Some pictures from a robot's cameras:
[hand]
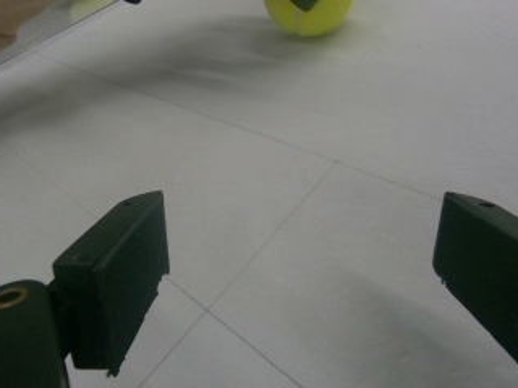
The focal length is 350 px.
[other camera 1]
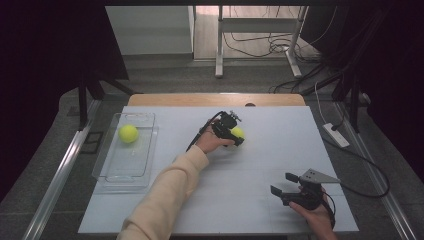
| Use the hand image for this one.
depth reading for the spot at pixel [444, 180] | 15 centimetres |
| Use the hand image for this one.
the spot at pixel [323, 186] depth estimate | 17 centimetres |
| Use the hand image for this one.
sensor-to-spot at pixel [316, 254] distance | 14 centimetres |
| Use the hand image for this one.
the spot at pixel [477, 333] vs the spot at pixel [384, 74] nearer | The spot at pixel [477, 333] |
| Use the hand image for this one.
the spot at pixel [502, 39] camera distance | 21 centimetres |
